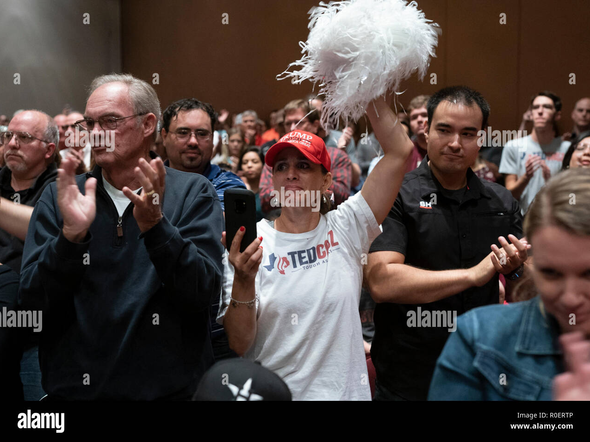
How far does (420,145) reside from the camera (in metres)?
3.73

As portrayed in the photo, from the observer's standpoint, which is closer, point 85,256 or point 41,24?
point 85,256

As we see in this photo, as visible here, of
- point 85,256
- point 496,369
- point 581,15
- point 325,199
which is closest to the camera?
point 496,369

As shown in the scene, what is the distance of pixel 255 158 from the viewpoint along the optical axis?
13.7 ft

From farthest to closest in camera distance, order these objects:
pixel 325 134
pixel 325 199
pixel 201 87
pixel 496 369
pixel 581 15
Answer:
1. pixel 201 87
2. pixel 581 15
3. pixel 325 134
4. pixel 325 199
5. pixel 496 369

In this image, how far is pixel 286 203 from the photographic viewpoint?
5.86ft

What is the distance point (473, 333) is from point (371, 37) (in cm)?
91

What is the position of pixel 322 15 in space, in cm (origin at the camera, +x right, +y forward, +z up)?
(8, 171, 61)

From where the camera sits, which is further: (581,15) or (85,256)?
(581,15)

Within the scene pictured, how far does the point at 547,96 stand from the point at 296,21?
161 inches

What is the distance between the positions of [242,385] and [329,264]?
77cm

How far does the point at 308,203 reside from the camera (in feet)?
5.89

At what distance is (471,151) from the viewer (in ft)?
6.63

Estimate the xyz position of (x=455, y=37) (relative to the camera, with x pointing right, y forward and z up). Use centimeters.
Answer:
(188, 684, 217)

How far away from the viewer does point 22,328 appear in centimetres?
177

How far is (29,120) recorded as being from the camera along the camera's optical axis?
2.73 metres

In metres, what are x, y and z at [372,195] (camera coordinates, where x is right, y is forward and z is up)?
(0.24, 1.78, 0.08)

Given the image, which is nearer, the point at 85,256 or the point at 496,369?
the point at 496,369

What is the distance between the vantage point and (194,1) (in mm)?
7848

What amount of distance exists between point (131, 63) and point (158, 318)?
7.32 metres

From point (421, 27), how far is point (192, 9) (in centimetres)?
689

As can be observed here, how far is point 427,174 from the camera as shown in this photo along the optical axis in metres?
2.08

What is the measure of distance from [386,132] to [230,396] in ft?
3.23
